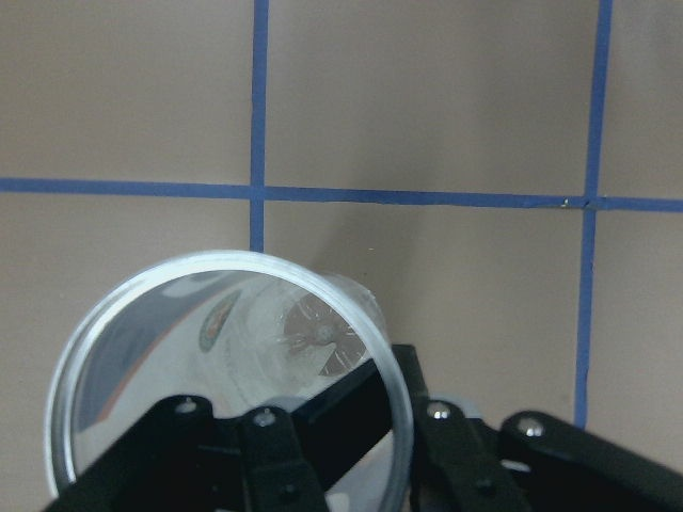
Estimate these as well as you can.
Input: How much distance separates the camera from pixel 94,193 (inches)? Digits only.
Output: 14.4
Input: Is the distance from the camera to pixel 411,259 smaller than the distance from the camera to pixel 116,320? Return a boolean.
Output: false
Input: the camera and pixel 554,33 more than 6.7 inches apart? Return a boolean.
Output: true
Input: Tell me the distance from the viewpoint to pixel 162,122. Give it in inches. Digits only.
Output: 14.3
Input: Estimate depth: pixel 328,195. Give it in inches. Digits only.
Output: 14.2
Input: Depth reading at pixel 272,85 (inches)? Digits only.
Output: 14.2
